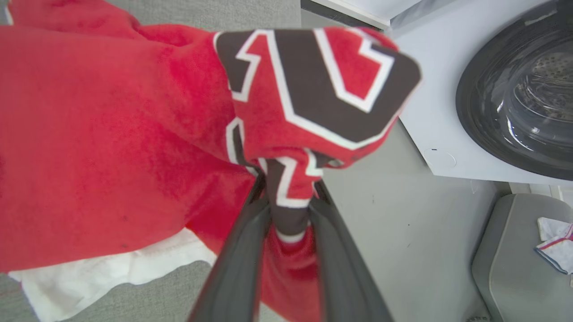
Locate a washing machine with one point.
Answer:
(515,89)

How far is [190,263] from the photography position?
162 mm

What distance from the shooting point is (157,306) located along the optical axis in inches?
5.98

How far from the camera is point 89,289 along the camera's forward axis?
0.13 metres

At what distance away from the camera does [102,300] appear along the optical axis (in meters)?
0.14

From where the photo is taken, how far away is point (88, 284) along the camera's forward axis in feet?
0.41

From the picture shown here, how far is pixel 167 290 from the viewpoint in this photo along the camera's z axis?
0.15m

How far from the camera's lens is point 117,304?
0.456 ft

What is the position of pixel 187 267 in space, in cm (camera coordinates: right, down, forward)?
(-7.2, 8.1, 16.1)

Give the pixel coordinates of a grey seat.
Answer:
(510, 250)

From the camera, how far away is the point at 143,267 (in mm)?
142

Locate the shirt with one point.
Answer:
(111,134)

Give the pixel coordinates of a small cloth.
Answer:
[555,242]
